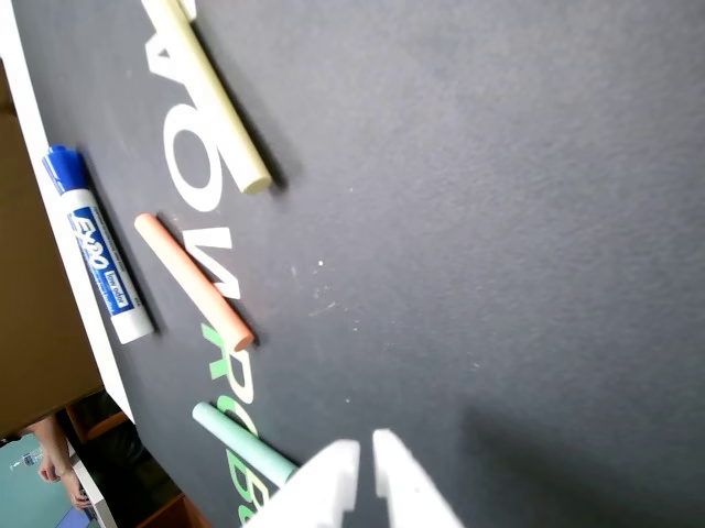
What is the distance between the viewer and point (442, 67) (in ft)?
0.241

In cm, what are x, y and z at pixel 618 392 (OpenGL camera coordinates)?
(4.9, -2.3, -7.1)

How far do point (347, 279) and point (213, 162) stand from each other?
6.8 cm

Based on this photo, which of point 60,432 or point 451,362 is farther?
point 60,432

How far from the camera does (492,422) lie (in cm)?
9.1

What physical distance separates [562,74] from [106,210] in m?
0.243

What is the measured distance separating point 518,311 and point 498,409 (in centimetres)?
2.6

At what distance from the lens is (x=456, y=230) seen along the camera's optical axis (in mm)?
82

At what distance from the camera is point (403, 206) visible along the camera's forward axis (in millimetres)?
89

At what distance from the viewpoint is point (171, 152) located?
0.153 meters

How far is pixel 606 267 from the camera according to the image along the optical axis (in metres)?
0.066

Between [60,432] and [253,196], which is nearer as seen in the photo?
[253,196]

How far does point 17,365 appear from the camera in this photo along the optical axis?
0.435m

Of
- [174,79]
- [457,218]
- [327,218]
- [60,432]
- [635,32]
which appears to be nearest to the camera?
[635,32]

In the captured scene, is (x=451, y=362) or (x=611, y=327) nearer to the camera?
(x=611, y=327)

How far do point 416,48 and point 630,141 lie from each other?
0.137 feet

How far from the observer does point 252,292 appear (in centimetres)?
14.5

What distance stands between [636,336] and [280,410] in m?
0.131

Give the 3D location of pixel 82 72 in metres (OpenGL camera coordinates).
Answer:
(-0.132, 0.098, -0.187)

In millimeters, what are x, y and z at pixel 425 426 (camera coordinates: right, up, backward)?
(21, -43, -106)

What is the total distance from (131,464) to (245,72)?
1849 mm

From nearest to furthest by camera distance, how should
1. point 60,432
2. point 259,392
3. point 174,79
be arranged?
point 174,79 < point 259,392 < point 60,432

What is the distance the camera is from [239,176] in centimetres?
11.0
